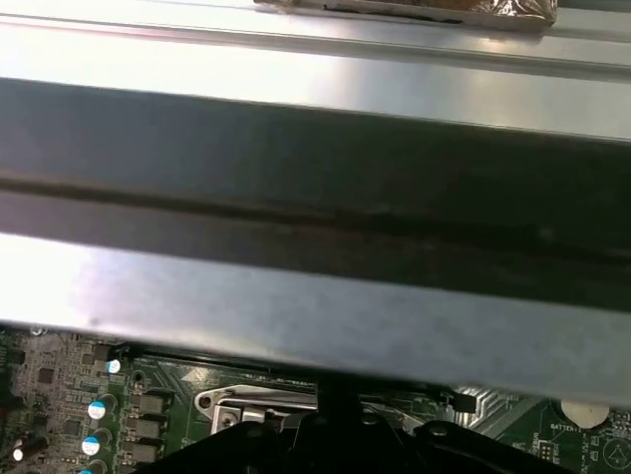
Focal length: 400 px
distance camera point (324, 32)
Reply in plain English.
Point (324, 32) lies at roughly 22 cm from the camera.
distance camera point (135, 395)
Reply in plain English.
Point (135, 395) lies at roughly 18 cm from the camera.
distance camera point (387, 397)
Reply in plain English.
Point (387, 397) lies at roughly 17 cm from the camera.
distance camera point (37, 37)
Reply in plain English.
Point (37, 37) lies at roughly 23 cm from the camera.
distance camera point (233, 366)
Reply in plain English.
Point (233, 366) lies at roughly 18 cm from the camera.
